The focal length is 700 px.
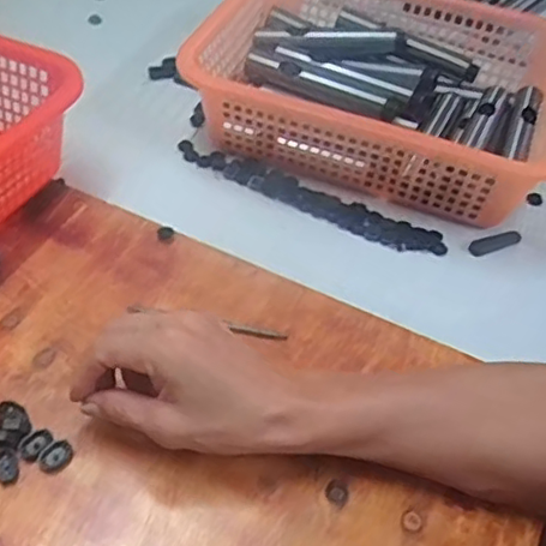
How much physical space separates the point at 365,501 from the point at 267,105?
0.33 meters

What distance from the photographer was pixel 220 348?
408mm

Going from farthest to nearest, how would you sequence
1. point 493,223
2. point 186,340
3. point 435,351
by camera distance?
1. point 493,223
2. point 435,351
3. point 186,340

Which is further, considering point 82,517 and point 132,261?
point 132,261

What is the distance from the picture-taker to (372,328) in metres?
0.52

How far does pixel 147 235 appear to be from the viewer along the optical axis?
56.3 centimetres

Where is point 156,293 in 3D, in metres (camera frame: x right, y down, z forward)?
(-0.088, 0.016, 0.526)

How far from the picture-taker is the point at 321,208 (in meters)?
0.62

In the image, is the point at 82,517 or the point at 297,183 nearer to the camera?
the point at 82,517

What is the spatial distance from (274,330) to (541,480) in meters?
0.20

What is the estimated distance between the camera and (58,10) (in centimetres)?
81.1

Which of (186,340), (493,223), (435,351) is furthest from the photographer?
(493,223)

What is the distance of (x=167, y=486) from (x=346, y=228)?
284mm

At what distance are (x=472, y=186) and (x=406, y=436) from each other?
0.846 ft

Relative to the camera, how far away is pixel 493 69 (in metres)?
0.74

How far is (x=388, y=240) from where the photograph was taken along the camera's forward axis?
609mm

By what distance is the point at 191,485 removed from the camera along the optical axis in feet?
1.40

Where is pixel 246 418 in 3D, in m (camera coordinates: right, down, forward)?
(-0.015, 0.084, 0.400)

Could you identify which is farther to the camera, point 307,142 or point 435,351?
point 307,142

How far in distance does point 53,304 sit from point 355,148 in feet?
0.93

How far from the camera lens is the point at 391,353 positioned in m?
0.51

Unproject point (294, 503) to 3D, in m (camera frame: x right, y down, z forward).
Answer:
(0.013, 0.143, 0.429)

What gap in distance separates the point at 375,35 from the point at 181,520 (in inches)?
19.93
